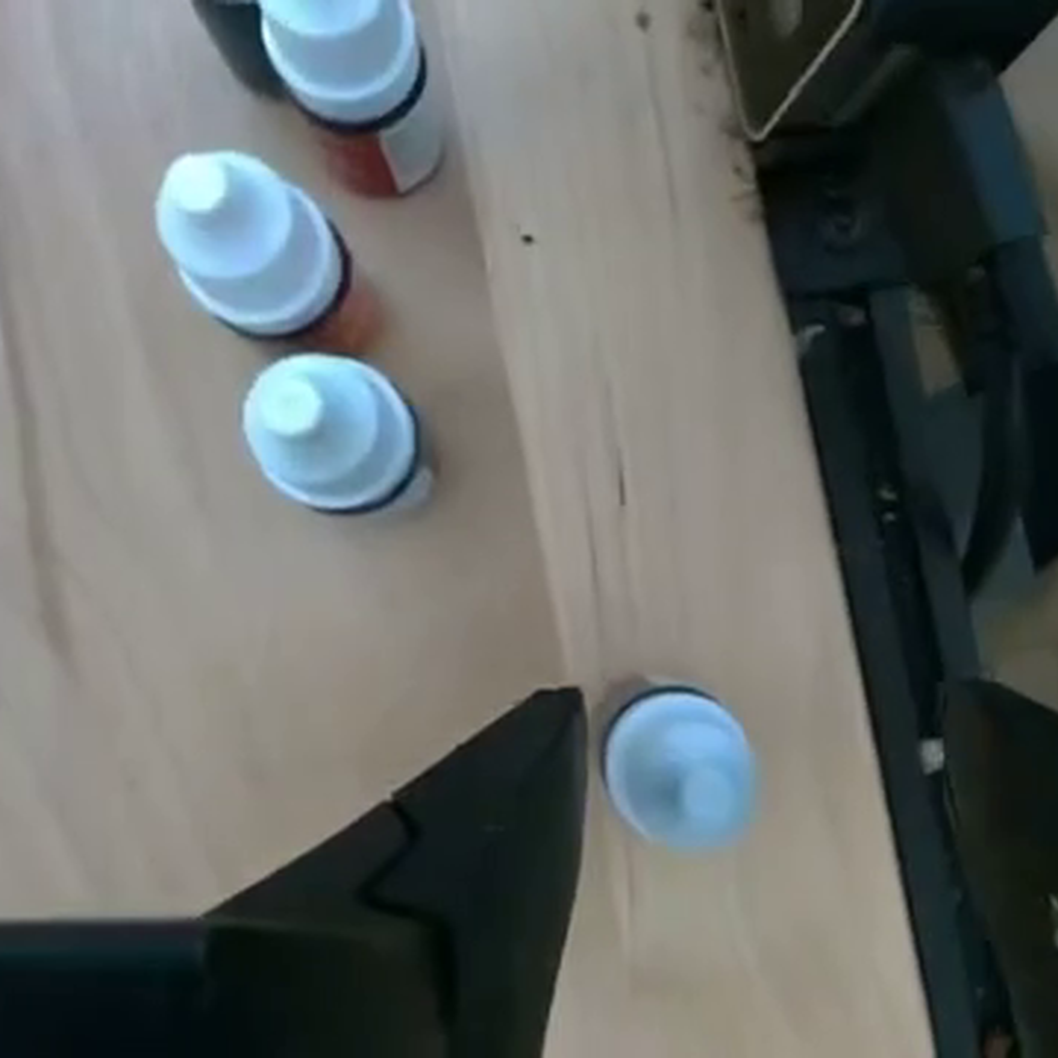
Prompt: Should the camera pan left to bring the white cap near (245, 233) to the centre of the shot?
Response: yes

Prompt: Viewed in portrait after a clockwise quarter-turn, does the white cap near (245, 233) lie toward the bottom or top?
Response: top

Prompt: If the arm reached for the image centre instead of the white-capped bottle near (345, 48), which way would it need to shift to reach the white-capped bottle near (345, 48), left or right?
Response: left

